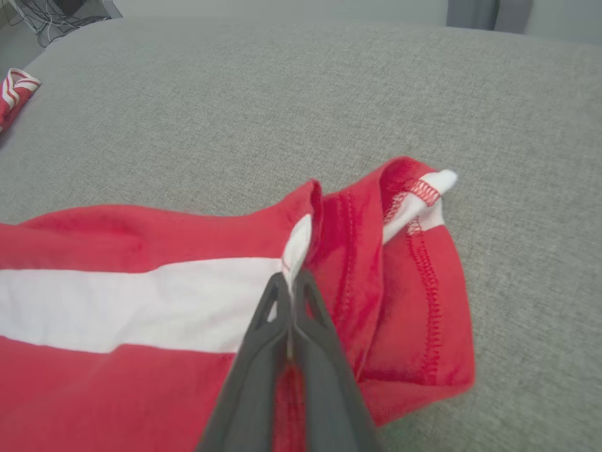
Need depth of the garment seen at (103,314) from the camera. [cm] 14.4
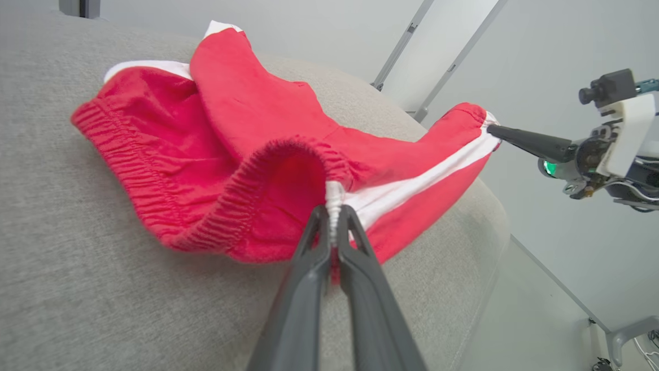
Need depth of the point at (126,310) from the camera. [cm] 12.7
